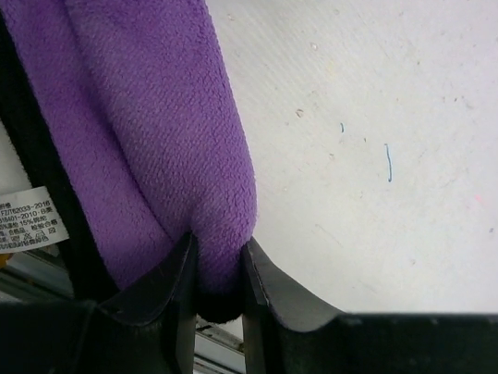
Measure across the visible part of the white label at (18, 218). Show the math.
True size ≈ 2.3 cm
Endpoints: (13, 192), (25, 250)
Size in pixels = sqrt((25 - 13)^2 + (250 - 192)^2) = 59 px
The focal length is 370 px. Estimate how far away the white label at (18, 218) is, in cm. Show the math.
Depth = focal length * true size / size in pixels = 370 * 2.3 / 59 = 14.4 cm
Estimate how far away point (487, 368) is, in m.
0.030
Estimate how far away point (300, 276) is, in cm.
20.1
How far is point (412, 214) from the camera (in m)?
0.240
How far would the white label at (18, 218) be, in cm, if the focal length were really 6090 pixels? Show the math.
Depth = focal length * true size / size in pixels = 6090 * 2.3 / 59 = 237.4 cm
